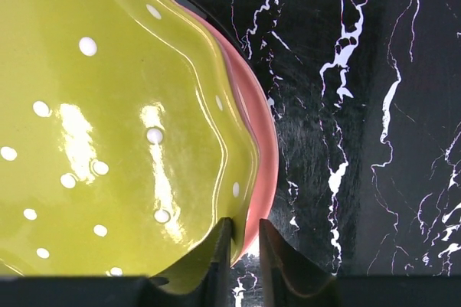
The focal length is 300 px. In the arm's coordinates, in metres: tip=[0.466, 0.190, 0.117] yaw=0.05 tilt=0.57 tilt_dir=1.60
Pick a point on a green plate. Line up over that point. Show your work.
Green plate: pixel (158, 145)
Where the gripper would land: (244, 226)
Offset right in the picture: about -0.041 m
Offset up in the picture: about 0.040 m
Picture right, in the arm's axes = (cos(yaw), sin(yaw)) = (cos(0.05), sin(0.05)) = (0.999, 0.050)
Picture up, in the arm's axes = (-sin(yaw), cos(yaw)) = (-0.050, 0.999)
Move = offset right * picture right + offset up * picture up = -0.041 * (0.999, 0.050) + 0.040 * (-0.050, 0.999) = (-0.043, 0.038) m
Target = tip + move = (0.466, 0.190) + (-0.043, 0.038) = (0.423, 0.228) m
Distance to move = sqrt((-0.043)^2 + 0.038^2) = 0.057 m
Lined up before the move (within 0.02 m)? 0.057 >= 0.02, so no
